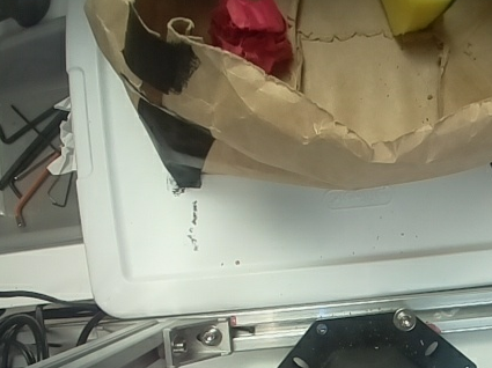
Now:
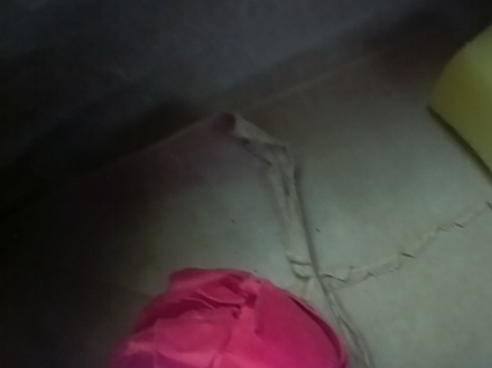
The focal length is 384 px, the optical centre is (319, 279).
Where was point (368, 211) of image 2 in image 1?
[329, 14]
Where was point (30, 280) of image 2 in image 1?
out of view
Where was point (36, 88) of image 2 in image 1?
out of view
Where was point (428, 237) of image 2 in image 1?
[351, 34]
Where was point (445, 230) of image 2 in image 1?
[359, 34]
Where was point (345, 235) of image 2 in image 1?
[315, 19]
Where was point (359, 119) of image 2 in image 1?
out of view
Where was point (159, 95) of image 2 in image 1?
out of view
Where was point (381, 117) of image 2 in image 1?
out of view
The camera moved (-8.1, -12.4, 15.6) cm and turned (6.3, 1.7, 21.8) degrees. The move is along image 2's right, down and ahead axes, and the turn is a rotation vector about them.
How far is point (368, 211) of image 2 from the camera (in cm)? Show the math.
Match in image 1: (329, 14)
Lens distortion: too large to triangulate
Depth by eye ≈ 12.2 cm
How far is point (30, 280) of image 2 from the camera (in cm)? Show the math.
Match in image 1: out of view, so can't triangulate
Depth by eye ≈ 11.3 cm
